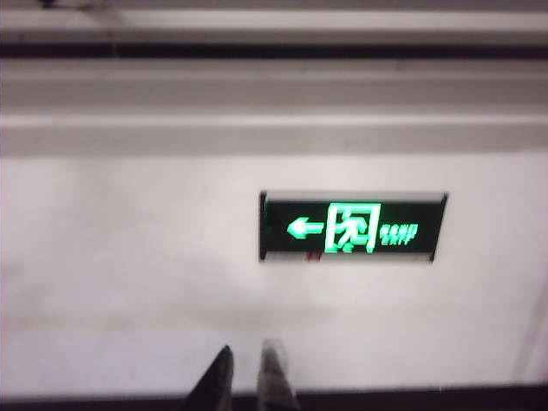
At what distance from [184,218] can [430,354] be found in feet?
1.253

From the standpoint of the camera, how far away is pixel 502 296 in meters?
0.511

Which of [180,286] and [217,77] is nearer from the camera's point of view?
[217,77]

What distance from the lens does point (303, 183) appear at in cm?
42.9

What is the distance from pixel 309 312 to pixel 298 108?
0.854 ft

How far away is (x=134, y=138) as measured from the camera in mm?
398

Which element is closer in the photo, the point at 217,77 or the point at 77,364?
the point at 217,77

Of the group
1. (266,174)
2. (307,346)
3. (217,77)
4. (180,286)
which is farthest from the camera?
(307,346)

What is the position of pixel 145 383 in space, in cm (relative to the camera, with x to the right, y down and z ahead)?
(-17.4, 24.1, 53.9)

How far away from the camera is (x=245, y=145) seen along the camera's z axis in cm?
40.5

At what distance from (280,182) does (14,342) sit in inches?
15.38

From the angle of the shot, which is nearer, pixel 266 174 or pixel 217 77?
pixel 217 77

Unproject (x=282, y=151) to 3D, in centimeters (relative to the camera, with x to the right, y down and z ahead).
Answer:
(0.9, -5.7, 41.1)

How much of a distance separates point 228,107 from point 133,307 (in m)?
0.274

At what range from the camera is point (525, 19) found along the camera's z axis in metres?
0.342

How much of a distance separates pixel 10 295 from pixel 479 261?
0.562m

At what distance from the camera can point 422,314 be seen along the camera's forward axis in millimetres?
515

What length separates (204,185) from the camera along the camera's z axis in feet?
1.385

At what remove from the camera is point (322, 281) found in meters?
0.487

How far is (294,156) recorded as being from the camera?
0.414m

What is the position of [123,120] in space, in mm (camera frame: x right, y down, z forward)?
(-147, -83, 389)

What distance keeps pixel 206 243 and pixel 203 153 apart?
0.107m

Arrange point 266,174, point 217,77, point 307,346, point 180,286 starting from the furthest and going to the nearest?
point 307,346 > point 180,286 > point 266,174 > point 217,77
